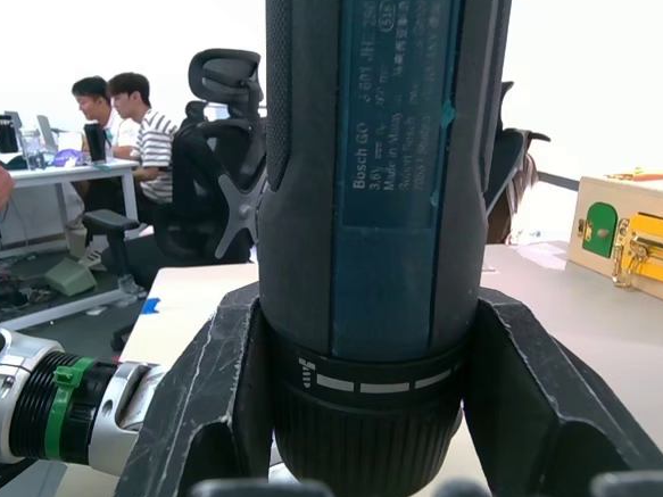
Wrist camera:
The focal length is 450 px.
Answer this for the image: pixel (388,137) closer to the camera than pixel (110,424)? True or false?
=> true
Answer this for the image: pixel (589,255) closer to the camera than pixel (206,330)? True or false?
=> false
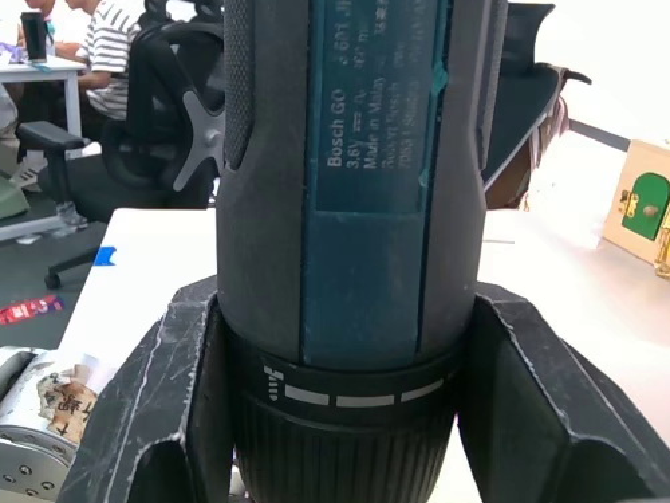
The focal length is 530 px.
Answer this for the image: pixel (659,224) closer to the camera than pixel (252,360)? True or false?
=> false
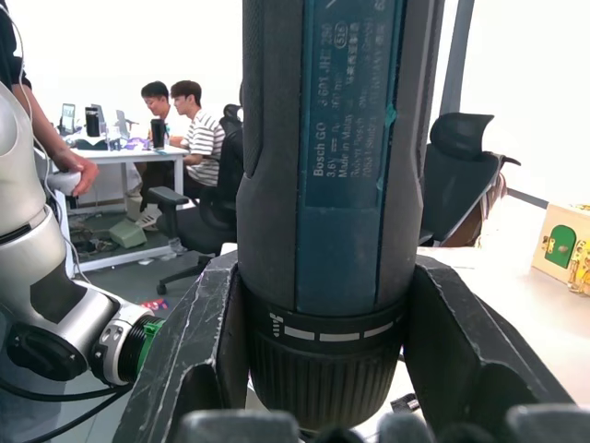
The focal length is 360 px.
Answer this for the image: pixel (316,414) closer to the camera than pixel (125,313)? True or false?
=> true
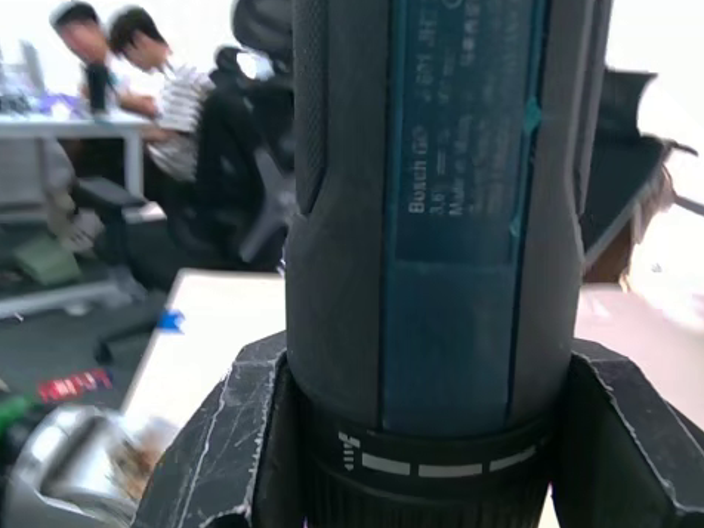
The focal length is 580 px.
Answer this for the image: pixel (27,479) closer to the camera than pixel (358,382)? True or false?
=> false
